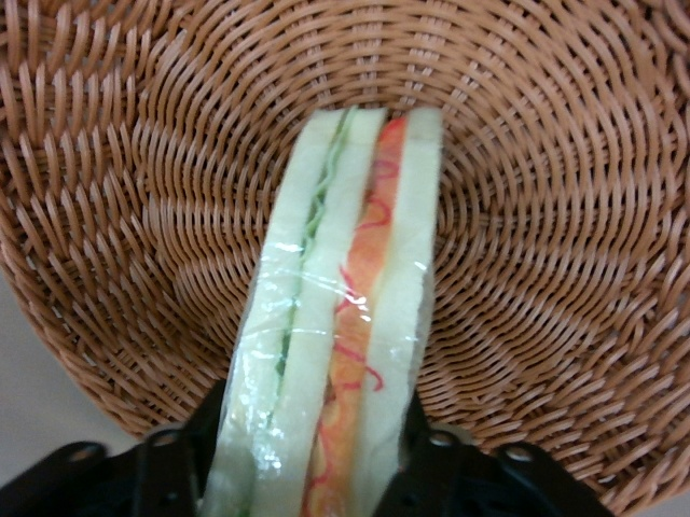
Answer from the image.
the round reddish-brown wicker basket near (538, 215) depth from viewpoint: 16.4 cm
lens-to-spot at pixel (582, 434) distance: 17.5 cm
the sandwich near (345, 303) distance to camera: 11.4 cm
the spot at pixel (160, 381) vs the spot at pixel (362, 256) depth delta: 8.0 cm
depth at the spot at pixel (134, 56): 15.8 cm
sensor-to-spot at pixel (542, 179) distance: 15.8 cm
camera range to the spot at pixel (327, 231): 11.8 cm
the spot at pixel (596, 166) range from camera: 15.3 cm
